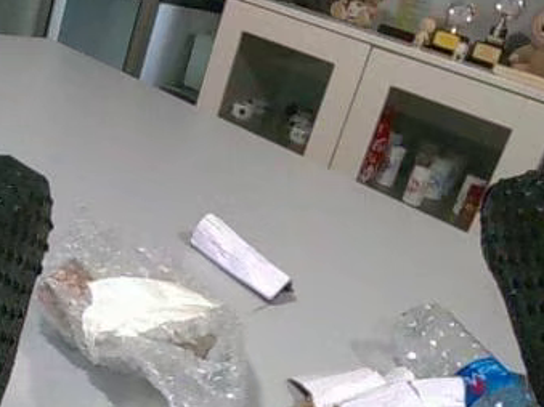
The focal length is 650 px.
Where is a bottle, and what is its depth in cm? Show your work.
Pixel: (435, 345)
Edges: (401, 316), (485, 391)
Size in pixels = √((485 − 401)² + (391 − 316)²) = 113 px
True size ≈ 7.6 cm
Distance = focal length × true size / size in pixels = 650 × 7.6 / 113 = 43.7 cm
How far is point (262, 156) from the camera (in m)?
0.88
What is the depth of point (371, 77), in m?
1.27
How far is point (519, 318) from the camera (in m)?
0.09
